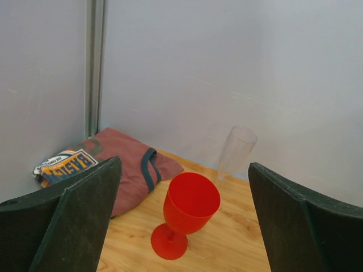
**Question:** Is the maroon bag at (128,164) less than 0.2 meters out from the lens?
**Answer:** no

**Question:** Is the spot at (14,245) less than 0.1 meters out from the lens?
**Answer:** yes

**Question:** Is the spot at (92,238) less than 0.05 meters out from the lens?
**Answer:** no

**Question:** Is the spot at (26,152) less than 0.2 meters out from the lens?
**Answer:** no

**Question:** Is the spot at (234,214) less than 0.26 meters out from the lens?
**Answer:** no

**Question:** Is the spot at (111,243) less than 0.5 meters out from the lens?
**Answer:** yes

